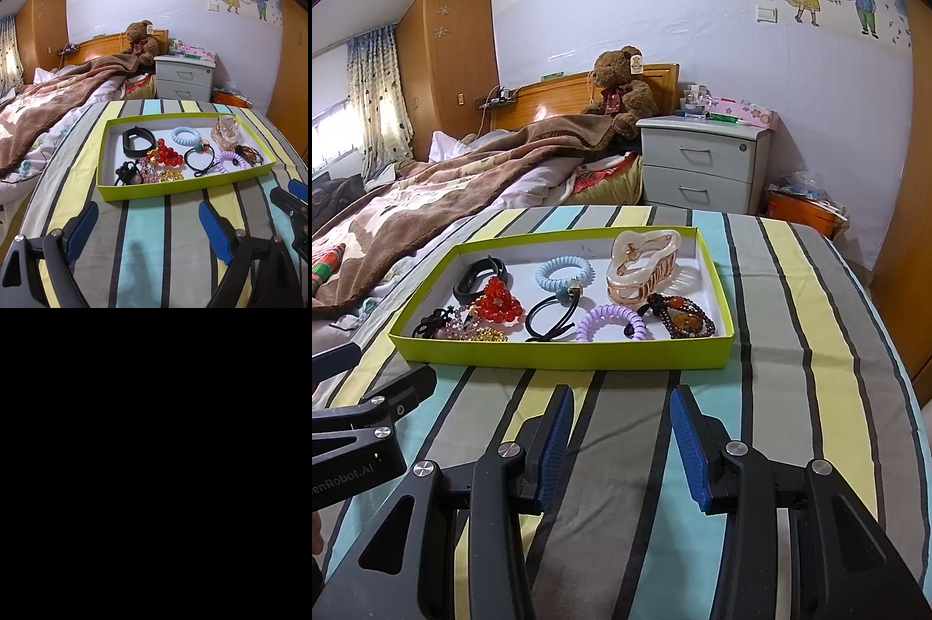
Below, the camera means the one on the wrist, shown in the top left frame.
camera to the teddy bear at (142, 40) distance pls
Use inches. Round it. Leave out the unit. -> 35
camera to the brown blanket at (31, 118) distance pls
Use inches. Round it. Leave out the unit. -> 17
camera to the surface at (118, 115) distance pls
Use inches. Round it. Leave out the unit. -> 13
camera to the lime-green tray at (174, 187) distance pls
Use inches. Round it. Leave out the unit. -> 7
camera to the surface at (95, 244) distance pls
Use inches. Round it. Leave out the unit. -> 5
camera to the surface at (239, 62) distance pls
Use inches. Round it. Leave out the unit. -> 37
